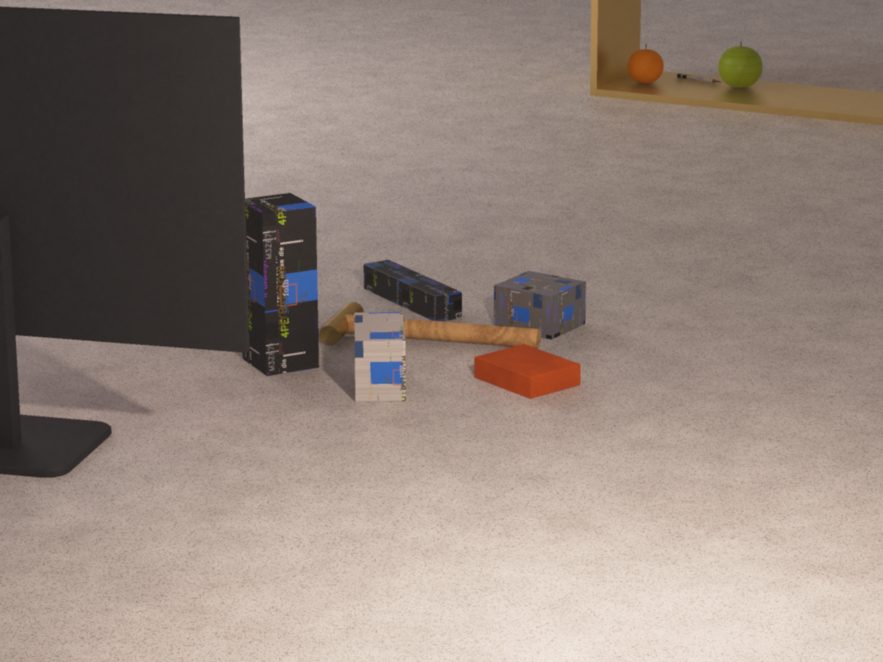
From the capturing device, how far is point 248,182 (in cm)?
412.1

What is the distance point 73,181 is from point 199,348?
0.231m

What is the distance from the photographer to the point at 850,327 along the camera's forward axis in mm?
3358

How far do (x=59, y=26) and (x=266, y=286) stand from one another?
51.1cm

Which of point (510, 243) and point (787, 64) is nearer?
point (510, 243)

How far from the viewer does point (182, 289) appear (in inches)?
110.88

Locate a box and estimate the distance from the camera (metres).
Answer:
[380,357], 3.062 metres

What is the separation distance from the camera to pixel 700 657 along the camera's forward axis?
2.379m

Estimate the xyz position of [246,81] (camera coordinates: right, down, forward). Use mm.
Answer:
(-373, -478, 4873)

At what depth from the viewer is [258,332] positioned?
3.178 metres

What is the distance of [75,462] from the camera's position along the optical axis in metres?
2.865

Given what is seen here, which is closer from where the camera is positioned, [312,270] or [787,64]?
[312,270]

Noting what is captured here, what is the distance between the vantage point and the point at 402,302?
11.325ft

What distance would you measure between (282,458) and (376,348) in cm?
23.0

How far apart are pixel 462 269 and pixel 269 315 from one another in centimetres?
53.8

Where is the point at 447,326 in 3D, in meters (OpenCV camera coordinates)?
(0.008, -0.006, 3.295)

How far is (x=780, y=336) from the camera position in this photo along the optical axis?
10.901 feet

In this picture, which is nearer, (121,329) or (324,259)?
(121,329)
